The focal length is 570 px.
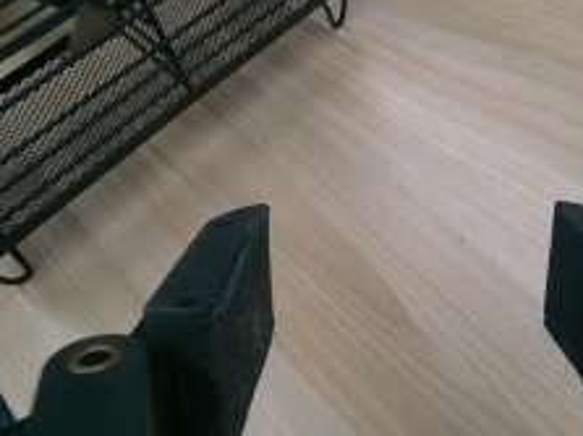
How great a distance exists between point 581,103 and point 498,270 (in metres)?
0.088

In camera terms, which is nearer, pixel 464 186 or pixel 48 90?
pixel 464 186

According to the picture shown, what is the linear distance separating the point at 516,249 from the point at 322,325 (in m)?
0.076

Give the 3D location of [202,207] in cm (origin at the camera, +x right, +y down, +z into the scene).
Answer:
(-3.6, -0.4, 24.3)

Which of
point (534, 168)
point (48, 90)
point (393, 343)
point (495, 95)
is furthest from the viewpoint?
point (48, 90)

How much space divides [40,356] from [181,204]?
7.7 centimetres

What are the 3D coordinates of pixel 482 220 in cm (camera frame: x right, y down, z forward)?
(7.3, 0.1, 21.0)

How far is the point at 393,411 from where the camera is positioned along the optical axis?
0.183 metres

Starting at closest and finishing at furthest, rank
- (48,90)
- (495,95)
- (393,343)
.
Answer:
(393,343)
(495,95)
(48,90)

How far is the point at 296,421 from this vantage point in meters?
0.189

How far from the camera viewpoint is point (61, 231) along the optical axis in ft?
0.831

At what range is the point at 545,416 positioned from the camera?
0.171 m

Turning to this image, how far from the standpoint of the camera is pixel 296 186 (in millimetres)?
237

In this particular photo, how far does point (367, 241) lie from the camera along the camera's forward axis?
0.217 meters

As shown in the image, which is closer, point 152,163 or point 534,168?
point 534,168

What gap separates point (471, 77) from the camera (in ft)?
0.809

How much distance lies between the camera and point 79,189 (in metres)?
0.228

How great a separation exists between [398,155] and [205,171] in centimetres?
8.4

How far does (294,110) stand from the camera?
0.259m

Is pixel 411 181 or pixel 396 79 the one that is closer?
pixel 411 181

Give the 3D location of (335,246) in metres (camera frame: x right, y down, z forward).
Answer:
(0.018, 0.011, 0.219)

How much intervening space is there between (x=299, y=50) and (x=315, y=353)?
15.2cm

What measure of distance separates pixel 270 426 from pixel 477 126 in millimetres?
144
